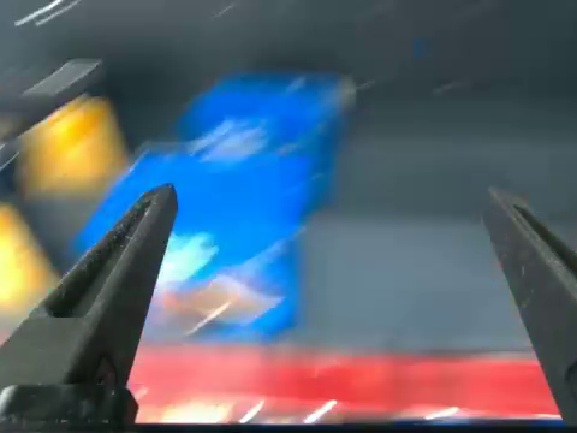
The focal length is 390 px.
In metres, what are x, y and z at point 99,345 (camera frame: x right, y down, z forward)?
(-0.036, 0.025, 0.076)

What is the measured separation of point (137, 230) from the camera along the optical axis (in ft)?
0.332

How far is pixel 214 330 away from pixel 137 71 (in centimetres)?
30.6

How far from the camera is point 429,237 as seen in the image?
0.312 m

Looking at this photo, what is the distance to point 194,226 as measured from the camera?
0.207 m

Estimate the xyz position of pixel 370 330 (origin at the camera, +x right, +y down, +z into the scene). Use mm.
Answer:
(54, 74, 253)

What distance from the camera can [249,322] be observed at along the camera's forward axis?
9.75 inches

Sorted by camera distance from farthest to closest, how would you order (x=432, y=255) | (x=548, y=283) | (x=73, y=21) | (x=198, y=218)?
(x=73, y=21) > (x=432, y=255) > (x=198, y=218) > (x=548, y=283)

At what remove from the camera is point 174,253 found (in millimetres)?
217

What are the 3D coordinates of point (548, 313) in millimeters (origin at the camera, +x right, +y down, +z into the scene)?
(59, 22, 87)

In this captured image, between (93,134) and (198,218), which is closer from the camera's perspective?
(198,218)

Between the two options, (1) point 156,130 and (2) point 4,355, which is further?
(1) point 156,130

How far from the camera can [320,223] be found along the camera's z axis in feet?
1.092

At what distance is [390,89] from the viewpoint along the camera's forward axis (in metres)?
0.390

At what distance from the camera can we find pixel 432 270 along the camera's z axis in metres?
0.288

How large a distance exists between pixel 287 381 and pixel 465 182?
0.243 meters

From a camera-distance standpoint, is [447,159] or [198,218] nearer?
[198,218]

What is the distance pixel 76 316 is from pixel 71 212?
31.9cm

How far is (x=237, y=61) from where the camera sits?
0.396 m

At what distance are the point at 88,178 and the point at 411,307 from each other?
12.40 inches

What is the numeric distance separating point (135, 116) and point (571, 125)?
475mm

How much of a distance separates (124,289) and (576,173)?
0.411 m

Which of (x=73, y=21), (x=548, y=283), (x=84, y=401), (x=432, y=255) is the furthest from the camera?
(x=73, y=21)
